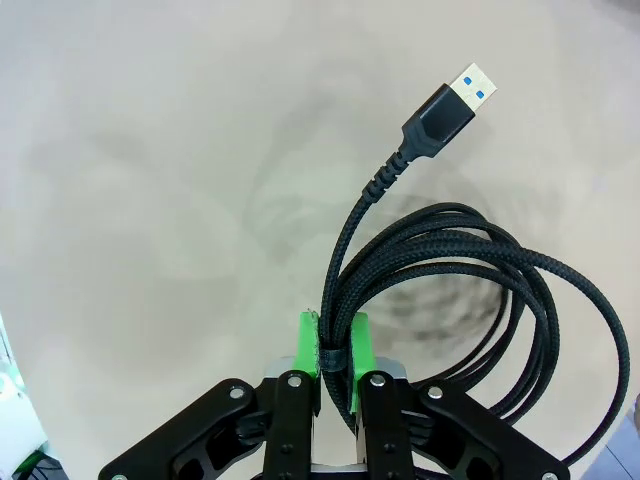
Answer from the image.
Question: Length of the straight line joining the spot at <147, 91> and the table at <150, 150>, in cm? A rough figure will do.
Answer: 3 centimetres

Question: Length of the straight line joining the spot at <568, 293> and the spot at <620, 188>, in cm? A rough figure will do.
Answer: 8 centimetres

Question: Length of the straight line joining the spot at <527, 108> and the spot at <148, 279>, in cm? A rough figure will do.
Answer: 24 centimetres

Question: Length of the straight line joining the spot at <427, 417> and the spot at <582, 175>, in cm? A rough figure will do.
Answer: 18 centimetres

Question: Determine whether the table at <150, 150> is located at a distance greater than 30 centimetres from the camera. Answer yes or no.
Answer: No

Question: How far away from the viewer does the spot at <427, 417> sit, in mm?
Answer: 93 millimetres

